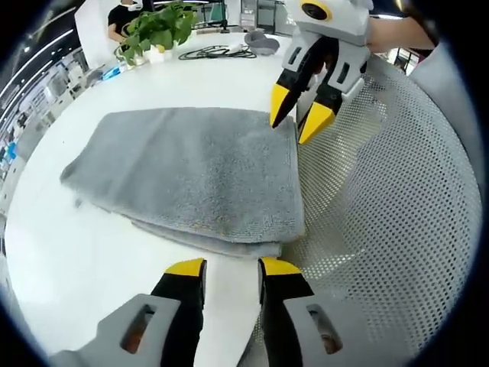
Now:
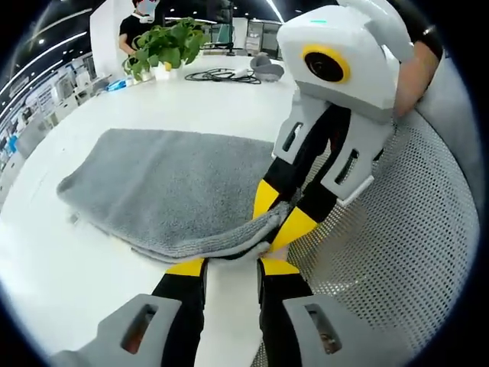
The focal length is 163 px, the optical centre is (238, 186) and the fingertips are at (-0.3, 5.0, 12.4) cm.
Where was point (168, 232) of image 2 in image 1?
[166, 203]
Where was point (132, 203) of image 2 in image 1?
[132, 180]
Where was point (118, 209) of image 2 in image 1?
[118, 188]
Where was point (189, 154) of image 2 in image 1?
[185, 129]
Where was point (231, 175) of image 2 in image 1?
[225, 145]
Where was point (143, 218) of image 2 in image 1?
[142, 193]
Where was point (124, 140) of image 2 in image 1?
[123, 122]
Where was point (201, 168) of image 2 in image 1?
[196, 141]
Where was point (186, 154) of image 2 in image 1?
[182, 128]
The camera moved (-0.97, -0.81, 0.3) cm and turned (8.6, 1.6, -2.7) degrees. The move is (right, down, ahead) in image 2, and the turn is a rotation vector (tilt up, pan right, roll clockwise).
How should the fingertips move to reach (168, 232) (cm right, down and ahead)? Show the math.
Same point in image 1: (166, 203)
Lens distortion: too large to triangulate
Estimated depth ≈ 13.8 cm
Right of the camera ≈ -6.6 cm
Down from the camera ≈ 4.2 cm
From the fingertips = (right, down, depth) − fingertips = (-6.6, 4.2, 13.8) − (-0.3, 5.0, 12.4) = (-6.3, -0.8, 1.4) cm
Would closing now pinch that exact spot? no
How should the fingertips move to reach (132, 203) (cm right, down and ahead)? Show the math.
Same point in image 1: (132, 180)
Lens distortion: too large to triangulate
Estimated depth ≈ 15.3 cm
Right of the camera ≈ -11.8 cm
Down from the camera ≈ 1.9 cm
From the fingertips = (right, down, depth) − fingertips = (-11.8, 1.9, 15.3) − (-0.3, 5.0, 12.4) = (-11.5, -3.1, 2.9) cm
Would closing now pinch that exact spot? no
